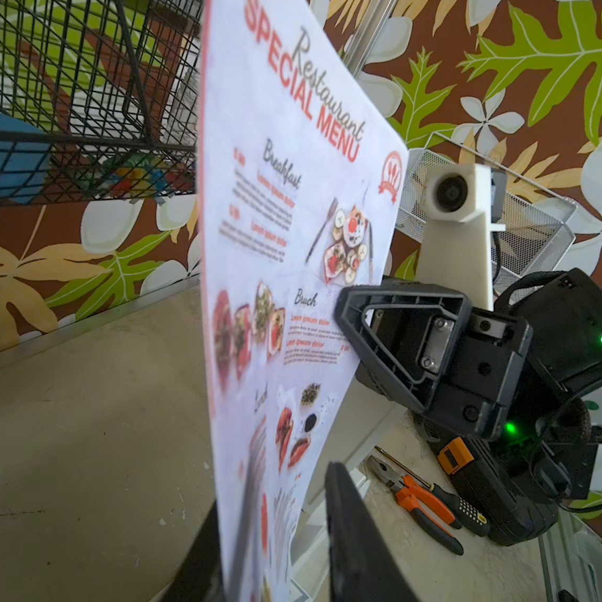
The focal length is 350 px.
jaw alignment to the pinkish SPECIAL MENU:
0 cm to the right and 7 cm up
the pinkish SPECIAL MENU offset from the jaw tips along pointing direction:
4 cm
